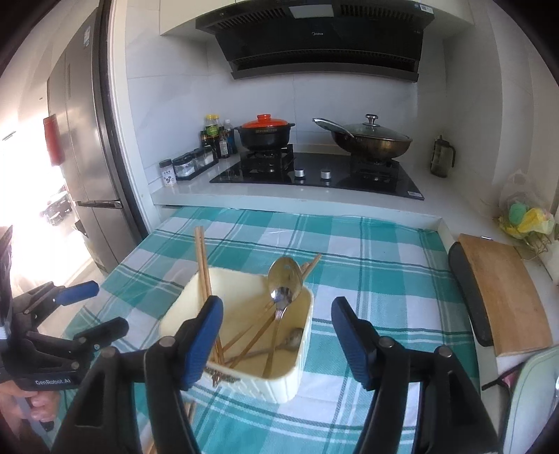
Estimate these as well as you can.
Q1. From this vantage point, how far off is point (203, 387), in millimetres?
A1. That's 254 mm.

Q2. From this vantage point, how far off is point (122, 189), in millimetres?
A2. That's 696 mm.

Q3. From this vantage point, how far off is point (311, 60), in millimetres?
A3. That's 692 mm.

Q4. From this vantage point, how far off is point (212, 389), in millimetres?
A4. That's 253 mm.

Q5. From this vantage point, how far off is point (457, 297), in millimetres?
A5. That's 324 mm.

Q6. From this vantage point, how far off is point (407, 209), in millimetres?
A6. That's 513 mm.

